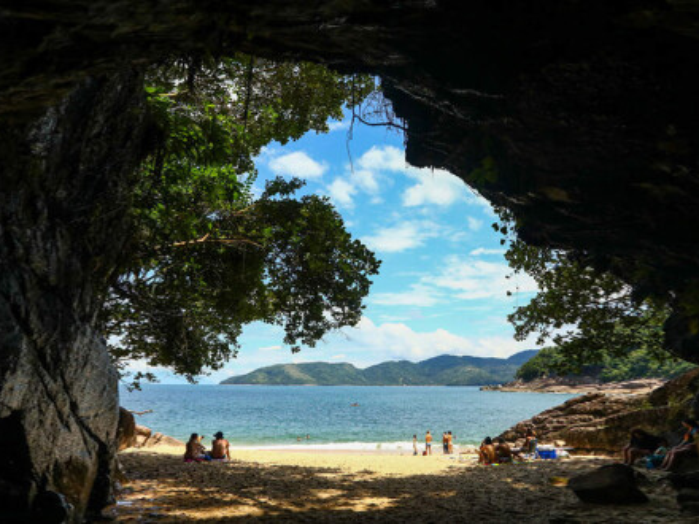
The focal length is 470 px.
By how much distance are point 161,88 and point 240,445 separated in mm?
42776

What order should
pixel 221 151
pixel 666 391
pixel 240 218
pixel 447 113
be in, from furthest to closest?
pixel 666 391
pixel 240 218
pixel 221 151
pixel 447 113

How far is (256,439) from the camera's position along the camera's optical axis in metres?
57.1

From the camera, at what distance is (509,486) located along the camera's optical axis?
44.0 ft

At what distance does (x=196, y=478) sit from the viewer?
1440 cm

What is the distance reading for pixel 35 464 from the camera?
24.6 ft

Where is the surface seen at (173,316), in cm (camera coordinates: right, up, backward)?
(-623, -194, -1678)

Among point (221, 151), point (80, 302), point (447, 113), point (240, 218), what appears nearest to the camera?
point (447, 113)

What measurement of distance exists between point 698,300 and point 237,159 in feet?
44.9

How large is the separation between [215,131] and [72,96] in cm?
450

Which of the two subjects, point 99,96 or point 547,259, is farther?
point 547,259

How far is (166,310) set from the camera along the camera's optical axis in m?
16.3

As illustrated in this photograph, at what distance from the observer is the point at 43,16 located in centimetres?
372

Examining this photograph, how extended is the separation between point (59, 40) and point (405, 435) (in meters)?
62.2

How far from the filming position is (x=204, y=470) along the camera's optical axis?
16298 millimetres

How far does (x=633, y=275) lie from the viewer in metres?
7.69

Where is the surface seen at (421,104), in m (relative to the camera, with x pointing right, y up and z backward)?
(1.08, 2.37, -7.08)

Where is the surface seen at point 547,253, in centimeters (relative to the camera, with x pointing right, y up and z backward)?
(632, 28, -1511)

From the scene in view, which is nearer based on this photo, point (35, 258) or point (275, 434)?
point (35, 258)

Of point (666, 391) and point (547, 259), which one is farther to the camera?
point (666, 391)

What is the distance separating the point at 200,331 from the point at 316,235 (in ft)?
20.7

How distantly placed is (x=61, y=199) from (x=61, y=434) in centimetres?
418

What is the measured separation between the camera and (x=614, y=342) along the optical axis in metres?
15.2
